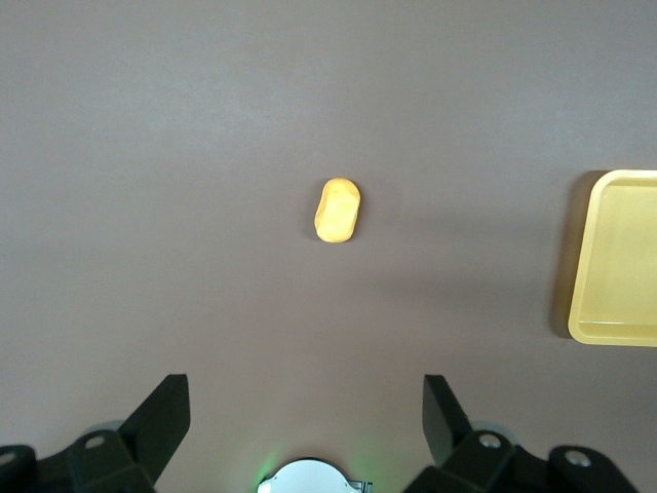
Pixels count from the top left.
the potato size along longest axis (metres): 0.09
object width the potato (metres): 0.06
the potato camera distance (metres): 0.56
the tray depth estimate (metres): 0.59
